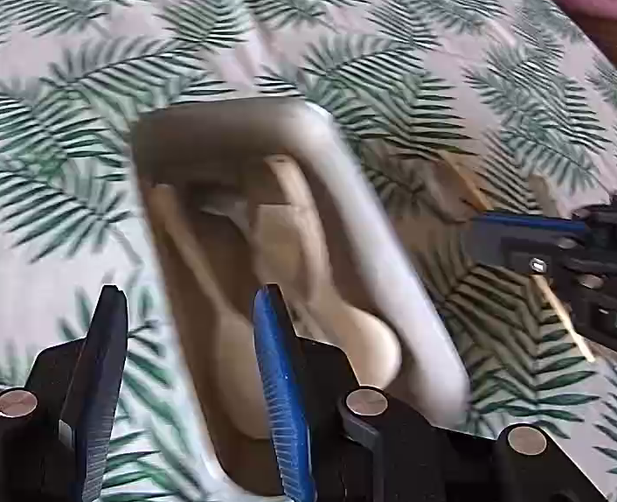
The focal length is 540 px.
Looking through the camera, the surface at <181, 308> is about eleven inches away.
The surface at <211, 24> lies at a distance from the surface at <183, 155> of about seven inches.
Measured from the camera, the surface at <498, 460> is three inches away.
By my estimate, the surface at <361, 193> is twelve inches from the camera.
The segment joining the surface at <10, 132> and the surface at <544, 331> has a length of fifteen inches.
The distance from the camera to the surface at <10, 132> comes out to twelve inches.
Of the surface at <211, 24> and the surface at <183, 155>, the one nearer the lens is the surface at <183, 155>.
